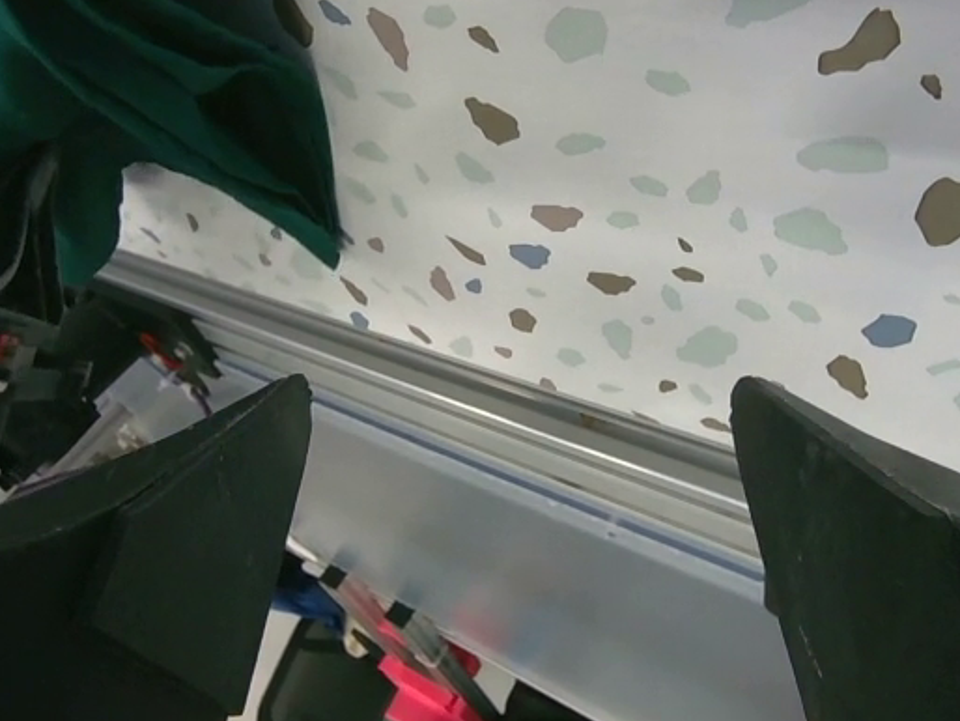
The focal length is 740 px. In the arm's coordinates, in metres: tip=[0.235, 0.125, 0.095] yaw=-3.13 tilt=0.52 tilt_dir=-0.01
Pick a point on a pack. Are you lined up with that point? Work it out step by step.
Pack: at (120, 10)
Where the gripper would land: (684, 148)
Offset right in the picture ≈ -0.168 m
Offset up in the picture ≈ 0.015 m
Picture right, in the arm's axes = (cos(yaw), sin(yaw)) = (cos(-3.13), sin(-3.13)) = (-1.000, -0.012)
Picture up, in the arm's axes = (-sin(yaw), cos(yaw)) = (0.012, -1.000)
Move = offset right × picture right + offset up × picture up = -0.168 × (-1.000, -0.012) + 0.015 × (0.012, -1.000) = (0.168, -0.013) m
Target = tip + move = (0.235, 0.125) + (0.168, -0.013) = (0.403, 0.112) m
Length of the move = √(0.168² + (-0.013)²) = 0.169 m
Lined up (within 0.02 m)? 0.169 ≥ 0.02, so no
